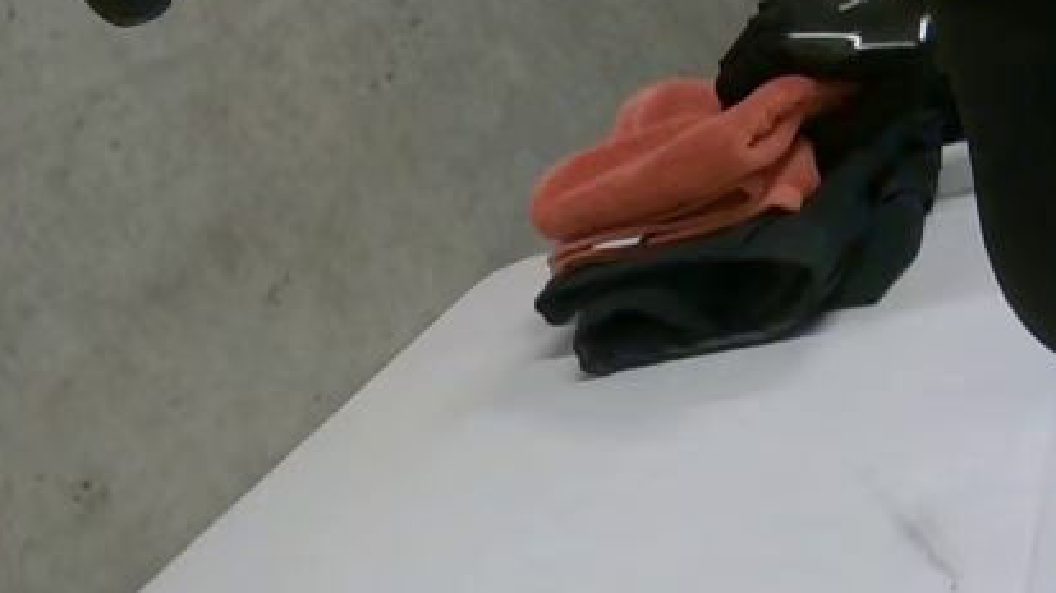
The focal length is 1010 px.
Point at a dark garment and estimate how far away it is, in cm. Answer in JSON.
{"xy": [750, 284], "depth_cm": 55.0}
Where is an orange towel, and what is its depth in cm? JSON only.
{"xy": [686, 169], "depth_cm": 56.0}
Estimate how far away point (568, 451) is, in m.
0.545
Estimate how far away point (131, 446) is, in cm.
67.2
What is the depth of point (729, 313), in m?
0.561
